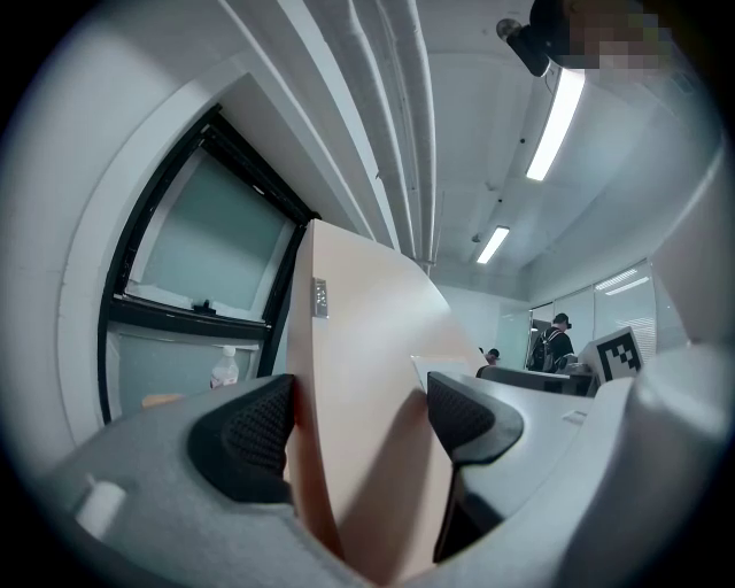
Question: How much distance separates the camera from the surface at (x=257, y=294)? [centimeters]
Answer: 98.1 cm.

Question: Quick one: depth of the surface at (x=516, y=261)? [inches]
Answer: 136.2 in.

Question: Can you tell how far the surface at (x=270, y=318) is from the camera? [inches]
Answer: 40.9 in.

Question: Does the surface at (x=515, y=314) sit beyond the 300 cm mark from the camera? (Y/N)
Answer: Y.

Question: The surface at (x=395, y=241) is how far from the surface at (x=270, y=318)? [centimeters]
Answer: 146.7 cm.

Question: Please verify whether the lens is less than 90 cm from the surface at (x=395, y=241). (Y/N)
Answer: N.

